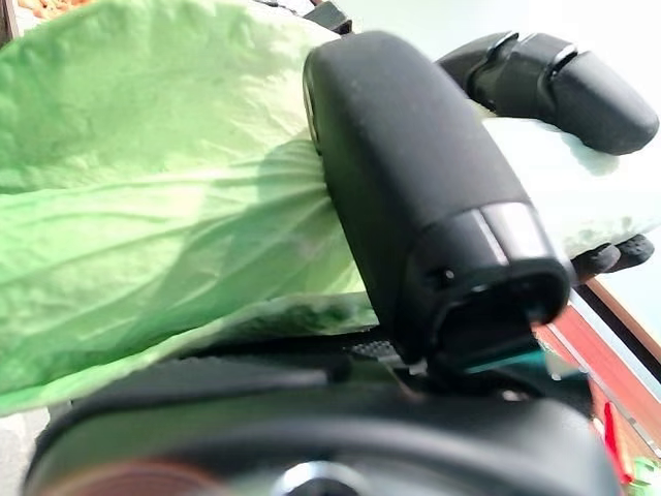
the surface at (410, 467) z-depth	4 cm
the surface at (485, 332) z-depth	5 cm
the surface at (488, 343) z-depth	5 cm
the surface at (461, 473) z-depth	4 cm
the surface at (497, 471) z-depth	4 cm
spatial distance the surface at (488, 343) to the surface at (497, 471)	2 cm
